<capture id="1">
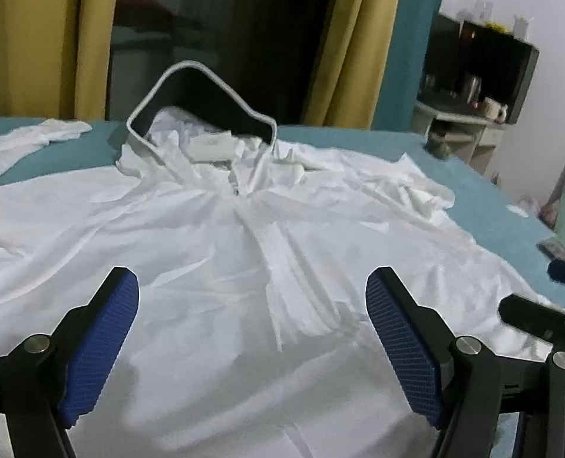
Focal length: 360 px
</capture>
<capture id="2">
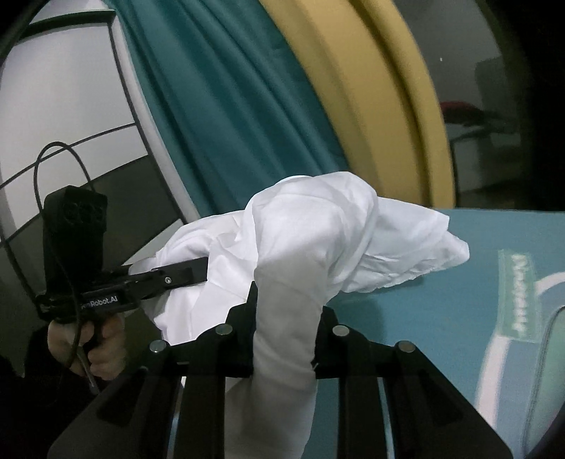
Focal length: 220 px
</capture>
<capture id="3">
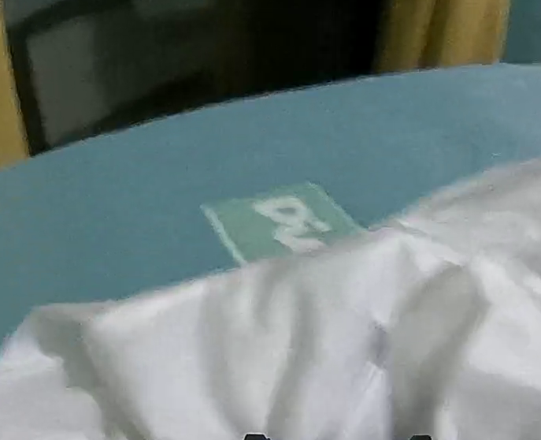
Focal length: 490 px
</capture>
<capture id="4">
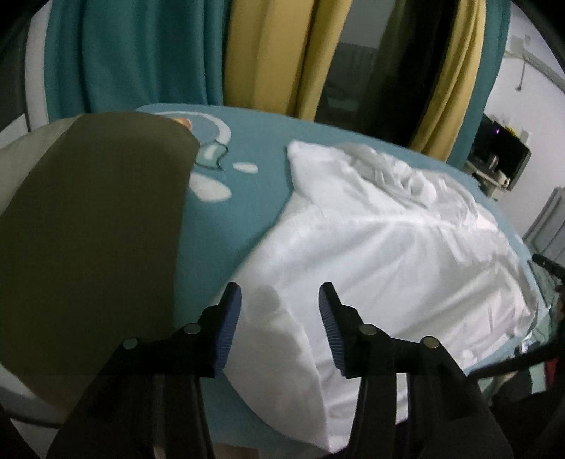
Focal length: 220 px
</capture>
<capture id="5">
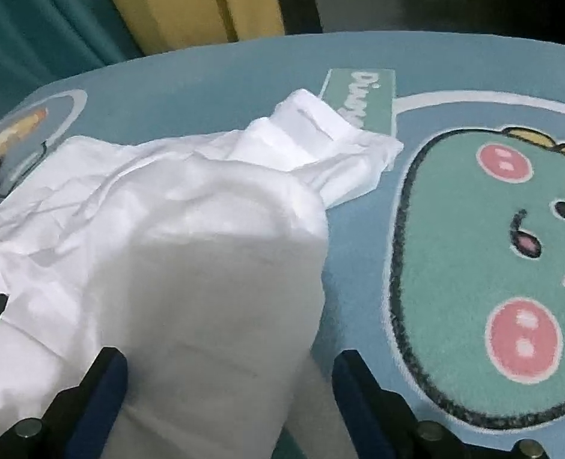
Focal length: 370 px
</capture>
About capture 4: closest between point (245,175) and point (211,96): point (245,175)
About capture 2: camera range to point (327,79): 38.2 centimetres
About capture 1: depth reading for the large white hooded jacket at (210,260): 30.9 centimetres
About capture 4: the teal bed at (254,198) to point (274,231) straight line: 4.6 centimetres
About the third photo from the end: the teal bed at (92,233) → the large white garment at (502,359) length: 16.4 centimetres
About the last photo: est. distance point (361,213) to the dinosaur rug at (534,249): 9.0 centimetres
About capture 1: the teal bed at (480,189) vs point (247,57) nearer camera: the teal bed at (480,189)
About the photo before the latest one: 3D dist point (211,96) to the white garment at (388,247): 49.1 centimetres
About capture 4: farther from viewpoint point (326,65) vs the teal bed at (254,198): point (326,65)
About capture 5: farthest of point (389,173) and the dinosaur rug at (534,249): point (389,173)
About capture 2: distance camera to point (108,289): 10.1 centimetres
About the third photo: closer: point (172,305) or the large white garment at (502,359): the large white garment at (502,359)
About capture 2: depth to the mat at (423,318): 19.1 centimetres
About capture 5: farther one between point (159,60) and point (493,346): point (159,60)
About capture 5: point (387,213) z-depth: 17.9 centimetres
